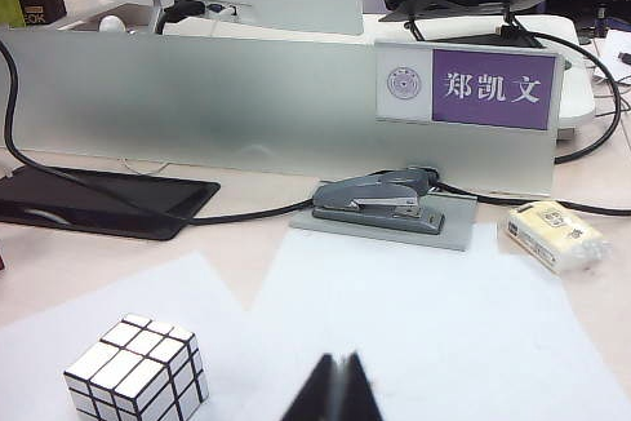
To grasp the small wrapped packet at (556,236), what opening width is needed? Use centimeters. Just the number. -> 5.5
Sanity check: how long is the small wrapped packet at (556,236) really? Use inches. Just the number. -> 3.3
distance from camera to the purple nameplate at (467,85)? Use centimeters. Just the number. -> 59.4
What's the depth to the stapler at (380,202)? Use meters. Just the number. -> 0.583
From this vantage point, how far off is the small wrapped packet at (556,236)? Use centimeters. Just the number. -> 52.9
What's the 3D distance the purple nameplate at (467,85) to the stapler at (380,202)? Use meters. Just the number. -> 0.147
